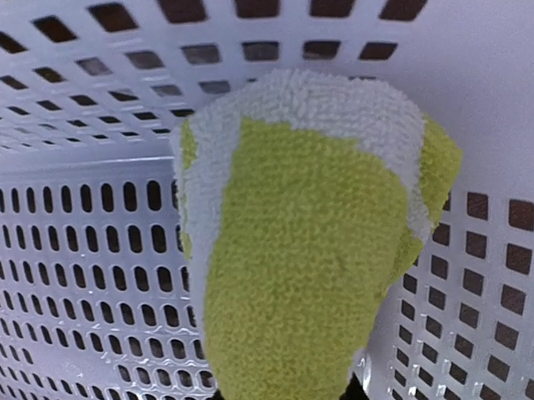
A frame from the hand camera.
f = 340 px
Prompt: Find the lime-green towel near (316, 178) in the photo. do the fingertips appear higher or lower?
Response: lower

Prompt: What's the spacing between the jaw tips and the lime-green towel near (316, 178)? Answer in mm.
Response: 60 millimetres

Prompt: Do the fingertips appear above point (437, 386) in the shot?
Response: yes

